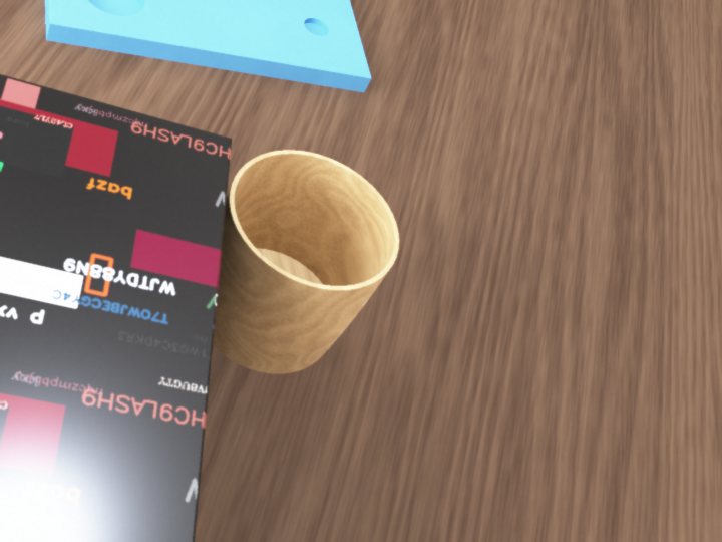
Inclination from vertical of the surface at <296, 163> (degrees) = 0
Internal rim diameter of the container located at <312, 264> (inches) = 2.7
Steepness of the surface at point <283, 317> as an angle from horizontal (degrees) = 88
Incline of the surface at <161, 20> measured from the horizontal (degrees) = 0
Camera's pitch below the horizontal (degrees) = 45
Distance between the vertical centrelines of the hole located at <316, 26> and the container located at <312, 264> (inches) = 7.8
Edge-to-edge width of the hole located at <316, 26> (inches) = 0.6
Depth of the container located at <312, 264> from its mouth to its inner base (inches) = 2.4
